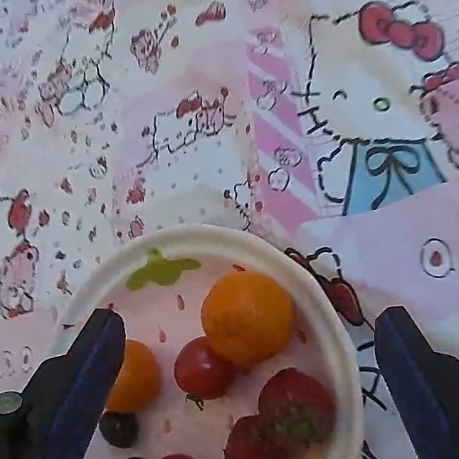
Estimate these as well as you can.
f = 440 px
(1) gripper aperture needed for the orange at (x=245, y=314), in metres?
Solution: 0.042
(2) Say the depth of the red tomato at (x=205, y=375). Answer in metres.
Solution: 0.203
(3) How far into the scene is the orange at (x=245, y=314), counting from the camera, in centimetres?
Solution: 18.7
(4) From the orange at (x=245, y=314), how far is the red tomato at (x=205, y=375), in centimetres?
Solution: 4.4
